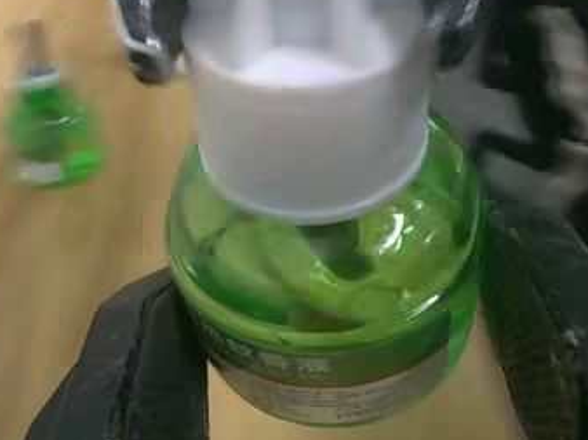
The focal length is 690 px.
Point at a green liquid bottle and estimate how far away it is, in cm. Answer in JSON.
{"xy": [324, 272], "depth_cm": 7.5}
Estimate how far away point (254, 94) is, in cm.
6.3
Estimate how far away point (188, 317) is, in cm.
9.2
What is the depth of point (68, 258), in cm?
28.1
